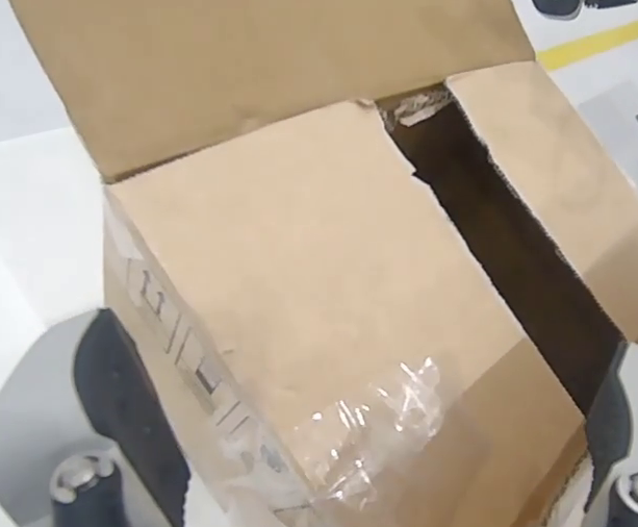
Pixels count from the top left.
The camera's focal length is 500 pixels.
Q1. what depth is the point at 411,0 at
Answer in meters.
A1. Approximately 0.281 meters.

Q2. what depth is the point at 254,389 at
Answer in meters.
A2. Approximately 0.168 meters.

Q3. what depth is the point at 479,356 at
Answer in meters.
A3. Approximately 0.191 meters.

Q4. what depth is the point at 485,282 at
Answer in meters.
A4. Approximately 0.205 meters.

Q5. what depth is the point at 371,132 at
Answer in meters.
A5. Approximately 0.228 meters.

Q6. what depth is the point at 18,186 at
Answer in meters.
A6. Approximately 0.347 meters.

